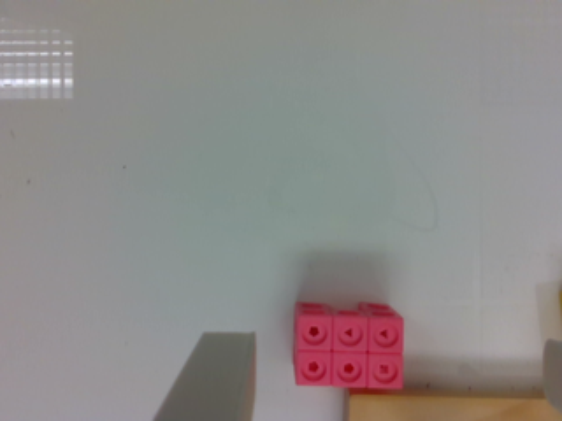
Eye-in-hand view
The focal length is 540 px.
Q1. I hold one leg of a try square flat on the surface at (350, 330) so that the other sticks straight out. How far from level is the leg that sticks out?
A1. About 89°

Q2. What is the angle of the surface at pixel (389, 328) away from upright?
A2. About 80°

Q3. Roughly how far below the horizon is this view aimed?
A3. About 89°

